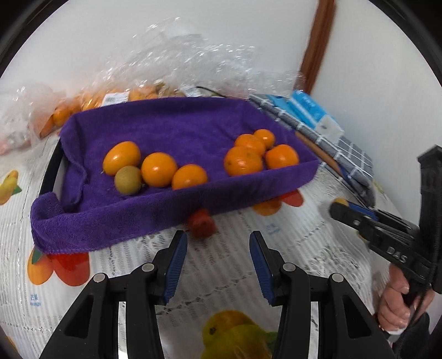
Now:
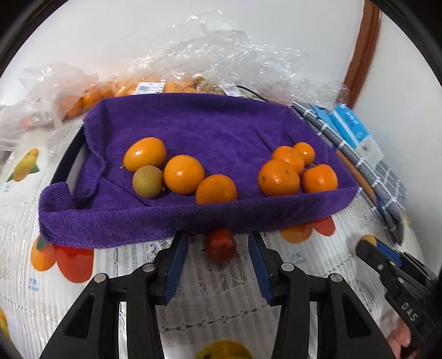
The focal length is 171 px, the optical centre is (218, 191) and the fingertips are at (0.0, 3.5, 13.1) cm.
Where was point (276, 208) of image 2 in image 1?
[244, 186]
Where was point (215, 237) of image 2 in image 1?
[195, 217]
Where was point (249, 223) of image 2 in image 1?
[223, 203]
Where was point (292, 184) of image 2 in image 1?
[255, 164]
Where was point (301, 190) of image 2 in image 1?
[264, 168]
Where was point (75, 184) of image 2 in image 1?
[60, 194]
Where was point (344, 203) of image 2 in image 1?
[308, 176]
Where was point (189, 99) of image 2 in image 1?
[153, 104]
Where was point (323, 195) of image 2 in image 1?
[285, 170]
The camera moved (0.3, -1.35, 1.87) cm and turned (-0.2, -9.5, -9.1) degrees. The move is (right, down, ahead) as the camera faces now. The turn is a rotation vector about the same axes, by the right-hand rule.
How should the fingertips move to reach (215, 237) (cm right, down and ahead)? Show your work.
In image 1: (195, 217)
Lens distortion: small
With the camera's turn undone = (195, 217) rotated by (0.2, 9.5, 9.1) degrees = (220, 214)
Parallax in y = 214 - 237 = -23 px
Pixels from centre = 214 - 191 = 23 px
Depth = (focal length × move down - pixels from centre × move ahead) / parallax = (171 × (-1.35) - 23 × 1.87) / (-23) = (-230.85 - 43.01) / (-23) = -273.86 / (-23) = 11.9 cm
Right of the camera = (x - centre x) × depth / focal length = (215 - 218) × 11.9 / 171 = -0.2 cm
Down from the camera = (y - centre y) × depth / focal length = (237 - 191) × 11.9 / 171 = 3.2 cm
From the fingertips = (right, down, depth) - fingertips = (-0.2, 3.2, 11.9) - (0.0, 3.5, 13.1) = (-0.2, -0.3, -1.2) cm
If I closed now, would that point be between the fingertips? yes
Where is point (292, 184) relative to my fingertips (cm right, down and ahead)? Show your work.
In image 1: (255, 164)
Lens distortion: small
With the camera's turn undone = (255, 164) rotated by (0.2, 9.5, 9.1) degrees = (290, 171)
Parallax in y = 171 - 184 = -13 px
Pixels from centre = 171 - 191 = -20 px
Depth = (focal length × move down - pixels from centre × move ahead) / parallax = (171 × (-1.35) - (-20) × 1.87) / (-13) = (-230.85 - (-37.4)) / (-13) = -193.45 / (-13) = 14.9 cm
Right of the camera ≈ 6.9 cm
Down from the camera ≈ -0.7 cm
From the fingertips = (right, down, depth) - fingertips = (6.9, -0.7, 14.9) - (0.0, 3.5, 13.1) = (6.9, -4.2, 1.8) cm
If I closed now, would that point be between the fingertips? no
